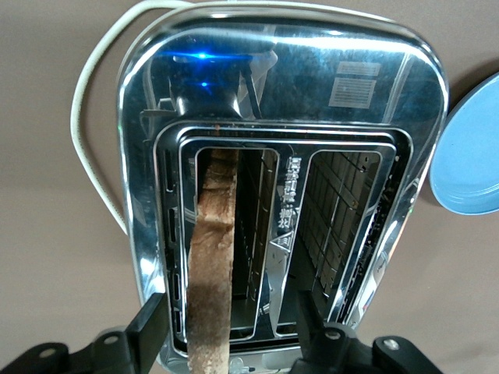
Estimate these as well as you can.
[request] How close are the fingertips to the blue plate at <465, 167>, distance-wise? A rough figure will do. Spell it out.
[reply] three hundred sixty-eight millimetres
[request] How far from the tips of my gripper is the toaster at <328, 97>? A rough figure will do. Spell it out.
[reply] one hundred sixteen millimetres
